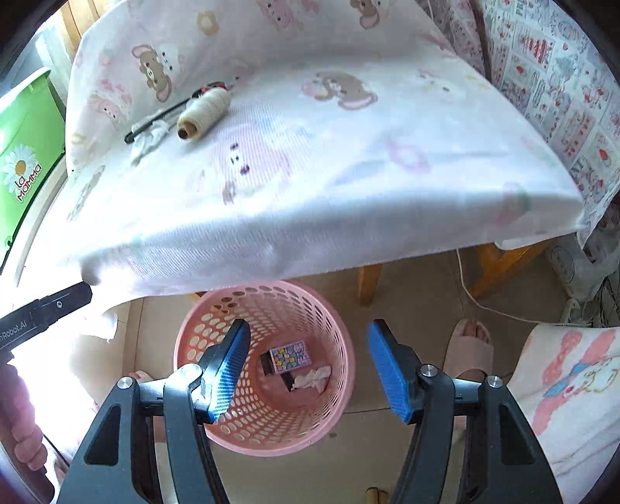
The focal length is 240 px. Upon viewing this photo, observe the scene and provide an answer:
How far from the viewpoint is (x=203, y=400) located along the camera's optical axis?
0.064 metres

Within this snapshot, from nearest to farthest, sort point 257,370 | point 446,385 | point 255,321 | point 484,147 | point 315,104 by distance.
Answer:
point 446,385, point 484,147, point 315,104, point 255,321, point 257,370

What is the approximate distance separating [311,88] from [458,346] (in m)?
0.487

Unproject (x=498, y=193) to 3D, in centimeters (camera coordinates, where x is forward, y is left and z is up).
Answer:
(8.1, -8.8, 3.1)

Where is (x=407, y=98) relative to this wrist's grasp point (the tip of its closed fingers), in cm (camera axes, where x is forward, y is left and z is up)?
(0.1, -6.9, 15.3)

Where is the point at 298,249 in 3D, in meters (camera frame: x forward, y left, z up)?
(0.100, 0.005, 0.005)

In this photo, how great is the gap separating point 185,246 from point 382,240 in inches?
3.49

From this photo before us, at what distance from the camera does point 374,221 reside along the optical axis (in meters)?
0.092

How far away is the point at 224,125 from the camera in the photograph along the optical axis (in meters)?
0.142

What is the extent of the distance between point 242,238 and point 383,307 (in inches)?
17.53

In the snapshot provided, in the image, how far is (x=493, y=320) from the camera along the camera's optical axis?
16.51 inches

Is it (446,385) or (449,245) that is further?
(449,245)

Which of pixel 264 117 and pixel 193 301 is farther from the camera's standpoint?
pixel 193 301

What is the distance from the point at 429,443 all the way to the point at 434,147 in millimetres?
125

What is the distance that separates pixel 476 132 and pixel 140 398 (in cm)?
21.4

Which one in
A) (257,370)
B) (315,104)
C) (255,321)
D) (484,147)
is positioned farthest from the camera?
(257,370)

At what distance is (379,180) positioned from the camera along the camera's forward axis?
93 millimetres

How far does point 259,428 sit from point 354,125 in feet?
1.252

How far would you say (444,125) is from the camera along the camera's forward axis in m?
0.110

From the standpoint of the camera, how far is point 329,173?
9.8cm

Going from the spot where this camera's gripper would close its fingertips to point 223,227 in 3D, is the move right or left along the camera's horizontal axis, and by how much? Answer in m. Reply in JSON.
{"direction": "left", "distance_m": 0.038}

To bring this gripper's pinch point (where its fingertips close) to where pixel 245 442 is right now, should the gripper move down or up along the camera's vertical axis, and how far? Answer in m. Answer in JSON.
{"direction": "down", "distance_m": 0.192}

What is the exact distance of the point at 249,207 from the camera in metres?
0.096

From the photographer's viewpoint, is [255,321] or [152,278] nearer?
[152,278]

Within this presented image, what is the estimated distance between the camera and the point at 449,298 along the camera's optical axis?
0.467m

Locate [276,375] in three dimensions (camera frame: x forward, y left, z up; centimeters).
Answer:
(44.9, 7.0, -23.6)

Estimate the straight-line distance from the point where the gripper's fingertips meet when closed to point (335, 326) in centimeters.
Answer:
15.8
